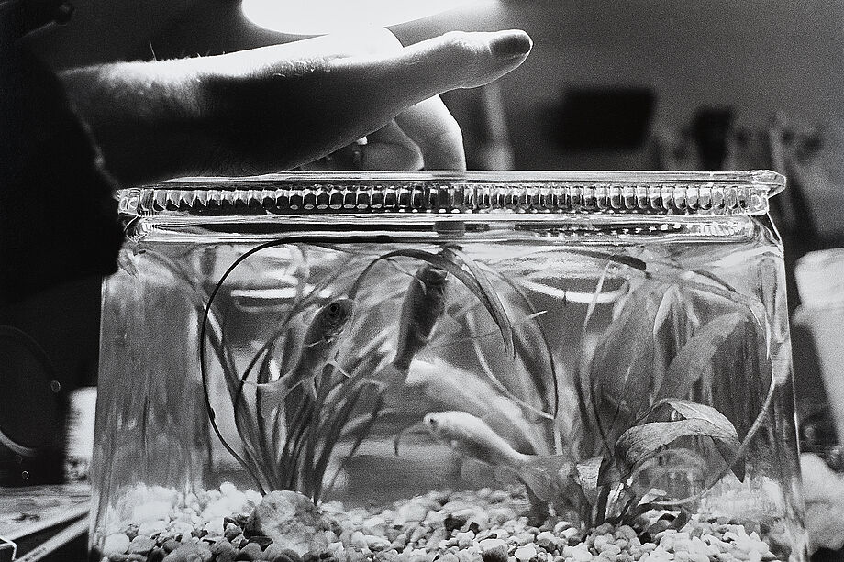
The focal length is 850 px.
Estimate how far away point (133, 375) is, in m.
0.36
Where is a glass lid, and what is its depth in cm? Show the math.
Location: (463, 193)
Opposite edges: (119, 193), (784, 184)
Size in the image = √((784 - 119)² + (193 - 184)²) = 665 px
Physical size ≈ 27.0 cm
Distance from the camera = focal length × physical size / size in the image = 850 × 27.0 / 665 = 34.5 cm
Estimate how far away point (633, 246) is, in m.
0.35
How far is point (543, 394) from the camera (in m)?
0.34
